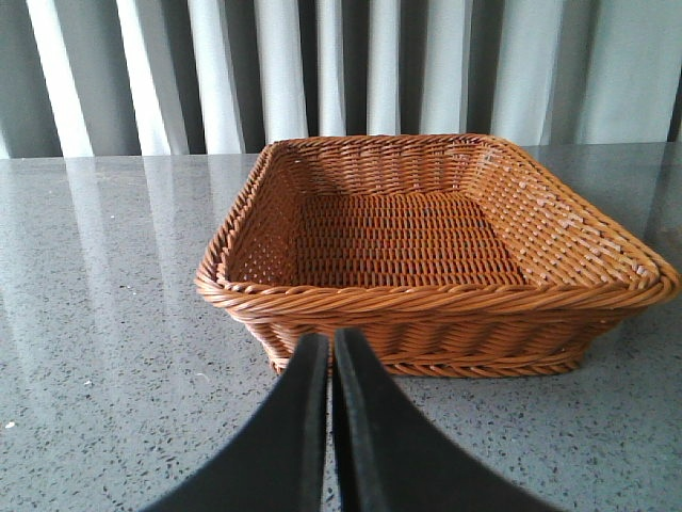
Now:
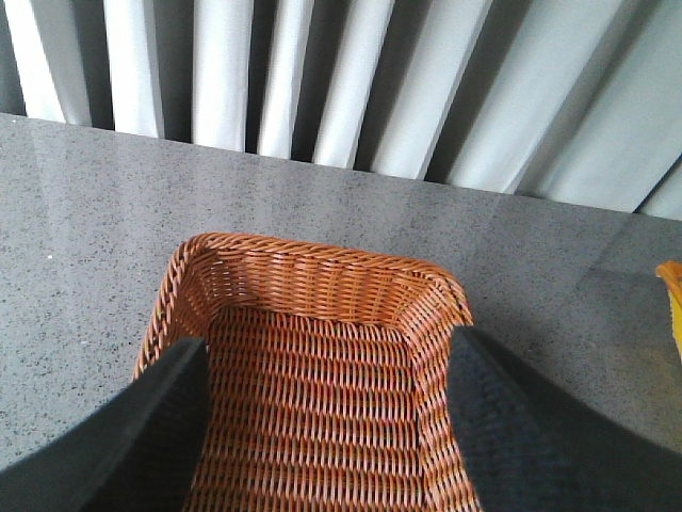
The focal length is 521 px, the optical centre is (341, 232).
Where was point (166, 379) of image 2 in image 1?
on the gripper
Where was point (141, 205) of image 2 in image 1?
[232, 175]
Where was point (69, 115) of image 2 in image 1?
[174, 147]
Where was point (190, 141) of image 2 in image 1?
hidden
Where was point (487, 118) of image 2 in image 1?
[502, 77]
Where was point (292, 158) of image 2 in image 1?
hidden
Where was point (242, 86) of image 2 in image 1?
[299, 91]
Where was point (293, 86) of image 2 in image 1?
[338, 81]
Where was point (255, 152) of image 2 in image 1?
hidden
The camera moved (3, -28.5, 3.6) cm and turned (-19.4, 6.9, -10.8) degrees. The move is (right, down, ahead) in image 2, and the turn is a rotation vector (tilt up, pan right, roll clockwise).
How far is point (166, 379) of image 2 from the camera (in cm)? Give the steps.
In image 1: it moves with the camera, so can't triangulate
Depth by eye ≈ 9.0 cm
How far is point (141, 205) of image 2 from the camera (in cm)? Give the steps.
In image 1: (232, 175)
Lens distortion: small
Corrected for the turn = (232, 175) rotated by (19.4, -6.9, 10.8) degrees = (181, -53)
Parallax in y = -53 - 205 = -258 px
Pixels from centre = -53 - 232 = -285 px
Depth = (focal length * move down - pixels from centre * move ahead) / parallax = (521 * (-28.5) - (-285) * 3.6) / (-258) = (-14848.5 - (-1026)) / (-258) = -13822.5 / (-258) = 53.6 cm
